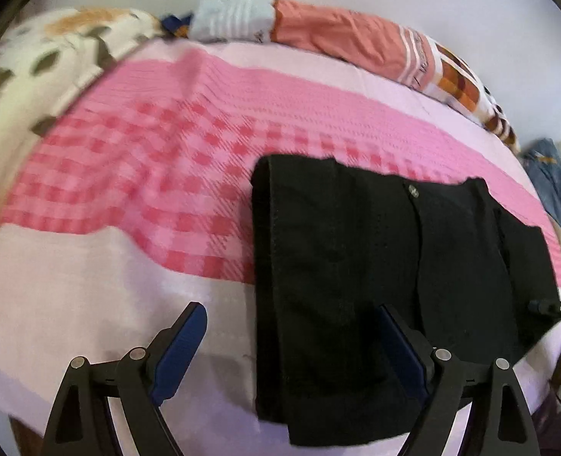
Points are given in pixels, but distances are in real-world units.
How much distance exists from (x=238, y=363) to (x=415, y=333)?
0.089 meters

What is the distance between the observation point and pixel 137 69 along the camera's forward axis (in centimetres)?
23.0

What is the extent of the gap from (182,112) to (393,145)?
0.741 feet

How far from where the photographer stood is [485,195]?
0.209 metres

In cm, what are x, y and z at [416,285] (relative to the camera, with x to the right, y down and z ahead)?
(8.0, 3.3, 11.8)

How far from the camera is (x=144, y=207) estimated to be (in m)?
0.139

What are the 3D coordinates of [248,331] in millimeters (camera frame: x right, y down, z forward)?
(-18, 56, 118)

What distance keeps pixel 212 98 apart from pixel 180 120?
51mm

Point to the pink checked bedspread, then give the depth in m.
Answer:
[155,164], 0.158 m

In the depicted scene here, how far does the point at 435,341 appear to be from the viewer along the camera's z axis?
0.370ft

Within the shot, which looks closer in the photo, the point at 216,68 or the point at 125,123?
the point at 125,123

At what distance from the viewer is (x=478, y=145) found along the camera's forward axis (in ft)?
1.165

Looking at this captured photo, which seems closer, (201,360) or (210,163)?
(201,360)

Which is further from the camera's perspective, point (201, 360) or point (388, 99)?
point (388, 99)

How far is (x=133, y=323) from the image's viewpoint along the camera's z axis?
87 mm

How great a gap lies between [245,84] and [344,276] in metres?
0.255

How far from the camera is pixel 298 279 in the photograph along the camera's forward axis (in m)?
0.093

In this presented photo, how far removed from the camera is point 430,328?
11.4 cm
